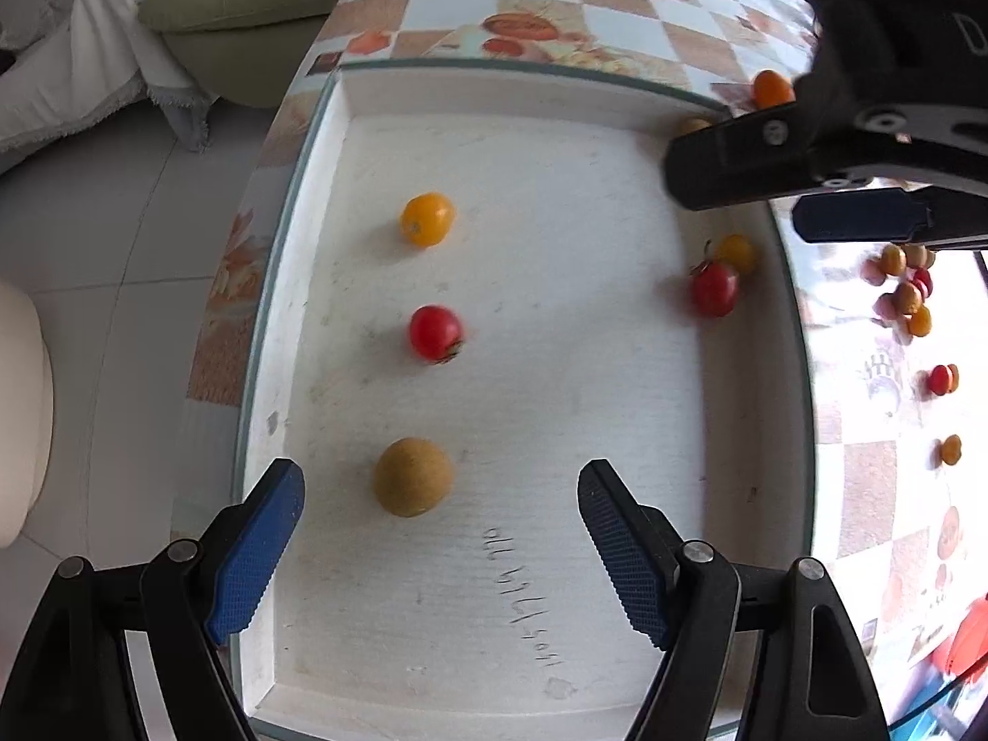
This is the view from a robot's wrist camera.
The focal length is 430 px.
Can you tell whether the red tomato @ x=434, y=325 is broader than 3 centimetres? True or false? false
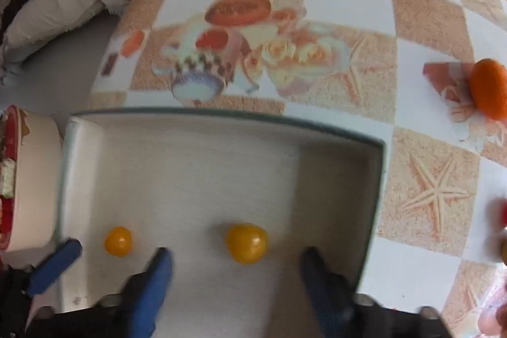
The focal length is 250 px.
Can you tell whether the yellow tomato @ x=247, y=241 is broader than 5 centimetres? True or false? false
